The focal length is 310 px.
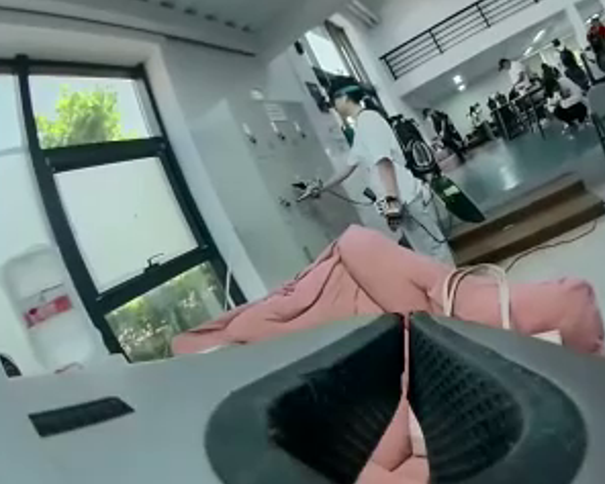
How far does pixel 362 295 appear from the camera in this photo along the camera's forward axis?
2.971 feet

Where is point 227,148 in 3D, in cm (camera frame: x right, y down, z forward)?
(-49.7, -57.9, 199.9)

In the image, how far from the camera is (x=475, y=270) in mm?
758

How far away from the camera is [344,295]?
89.0cm

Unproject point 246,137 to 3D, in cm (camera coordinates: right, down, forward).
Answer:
(-37.2, -63.1, 193.2)

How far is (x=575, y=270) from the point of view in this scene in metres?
1.278

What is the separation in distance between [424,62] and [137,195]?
3741mm

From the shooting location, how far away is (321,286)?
88.4 centimetres

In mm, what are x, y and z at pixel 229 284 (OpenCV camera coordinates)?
(-530, 316, 2412)

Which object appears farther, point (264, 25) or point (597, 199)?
point (264, 25)

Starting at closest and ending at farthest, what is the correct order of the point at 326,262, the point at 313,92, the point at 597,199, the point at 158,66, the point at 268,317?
the point at 268,317, the point at 326,262, the point at 597,199, the point at 158,66, the point at 313,92

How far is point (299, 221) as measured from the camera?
81.41 inches

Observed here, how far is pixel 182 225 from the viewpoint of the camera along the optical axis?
7.604 ft

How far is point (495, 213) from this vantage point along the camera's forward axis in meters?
2.219

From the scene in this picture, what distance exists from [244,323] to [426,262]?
49.8cm

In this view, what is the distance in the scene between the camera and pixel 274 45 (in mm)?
2852

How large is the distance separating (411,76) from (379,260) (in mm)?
3843

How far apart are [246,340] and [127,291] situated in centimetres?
143.9

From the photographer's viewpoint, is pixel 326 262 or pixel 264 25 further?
pixel 264 25

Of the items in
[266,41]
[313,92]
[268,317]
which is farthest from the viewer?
[313,92]

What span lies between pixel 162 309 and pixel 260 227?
81.4cm

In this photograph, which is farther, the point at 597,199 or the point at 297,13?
the point at 297,13

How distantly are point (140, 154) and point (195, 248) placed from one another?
2.448 feet
